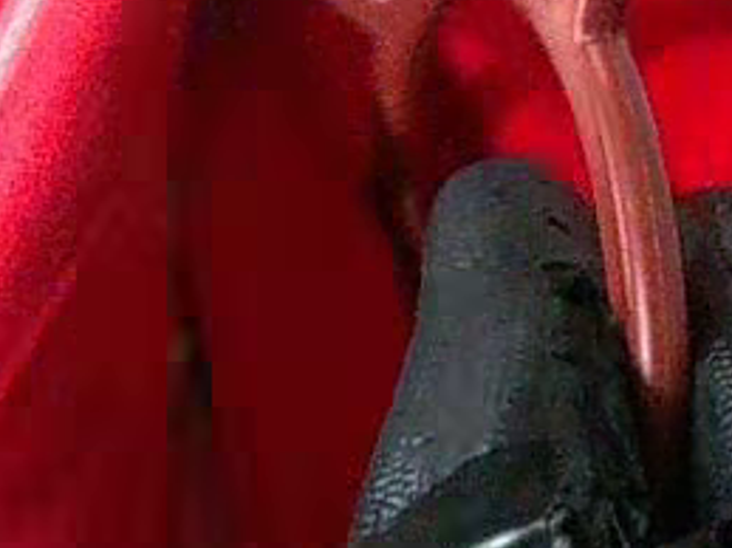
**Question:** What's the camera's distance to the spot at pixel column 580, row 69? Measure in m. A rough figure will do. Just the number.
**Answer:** 0.07

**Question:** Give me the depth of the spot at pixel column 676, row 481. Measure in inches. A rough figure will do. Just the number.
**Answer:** 3

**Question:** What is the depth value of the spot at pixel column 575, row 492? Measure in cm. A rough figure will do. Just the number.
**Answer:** 6

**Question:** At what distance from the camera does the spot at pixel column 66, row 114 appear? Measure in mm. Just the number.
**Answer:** 106

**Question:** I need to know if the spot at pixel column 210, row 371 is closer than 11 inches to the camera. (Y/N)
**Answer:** Y

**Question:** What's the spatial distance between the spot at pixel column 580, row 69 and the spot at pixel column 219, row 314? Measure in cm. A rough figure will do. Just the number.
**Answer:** 5

